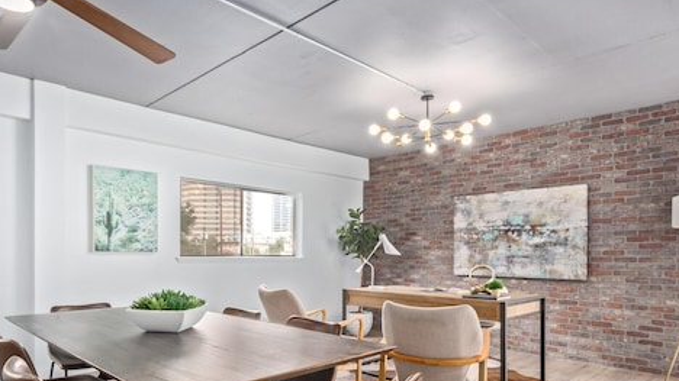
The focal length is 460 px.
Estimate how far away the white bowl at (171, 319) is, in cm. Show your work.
Edges: (127, 313), (206, 310)
Real span ≈ 36.4 cm
Span in pixels = √((206 − 127)² + (313 − 310)²) = 79 px
Distance from the camera = focal length × real span / span in pixels = 460 × 36.4 / 79 = 211.9 cm
